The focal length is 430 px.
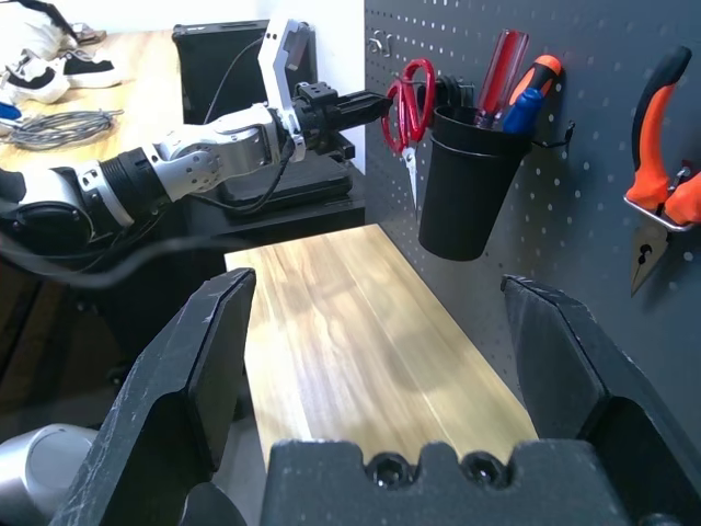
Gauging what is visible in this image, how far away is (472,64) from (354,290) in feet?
1.153

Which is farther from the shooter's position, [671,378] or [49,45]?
[49,45]

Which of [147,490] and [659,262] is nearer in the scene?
[147,490]

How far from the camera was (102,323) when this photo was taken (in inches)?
57.99

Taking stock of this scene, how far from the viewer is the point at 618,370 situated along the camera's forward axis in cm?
8.1

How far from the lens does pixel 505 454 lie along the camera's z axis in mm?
443

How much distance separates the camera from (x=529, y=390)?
106mm

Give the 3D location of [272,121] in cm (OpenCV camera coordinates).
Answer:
(-6.7, -13.6, 41.3)

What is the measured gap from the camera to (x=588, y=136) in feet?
1.080

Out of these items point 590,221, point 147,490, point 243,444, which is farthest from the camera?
point 243,444

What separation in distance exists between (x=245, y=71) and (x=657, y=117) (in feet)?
5.110

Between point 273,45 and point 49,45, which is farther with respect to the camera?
point 49,45

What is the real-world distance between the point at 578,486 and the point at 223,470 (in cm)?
114.8

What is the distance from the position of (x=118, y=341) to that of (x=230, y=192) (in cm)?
46.6

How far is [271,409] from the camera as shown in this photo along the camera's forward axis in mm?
493

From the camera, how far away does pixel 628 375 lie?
8.0 cm

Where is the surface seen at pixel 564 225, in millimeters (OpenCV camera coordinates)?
(193, -33, 373)

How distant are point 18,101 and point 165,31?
1.259 m

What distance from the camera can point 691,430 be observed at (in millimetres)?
298

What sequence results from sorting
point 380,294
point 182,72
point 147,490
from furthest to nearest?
point 182,72 → point 380,294 → point 147,490

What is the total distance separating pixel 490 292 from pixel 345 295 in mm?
227

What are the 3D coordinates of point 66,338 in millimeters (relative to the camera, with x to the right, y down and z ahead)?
(-903, 244, 1411)

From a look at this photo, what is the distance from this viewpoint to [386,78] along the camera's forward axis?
0.652m
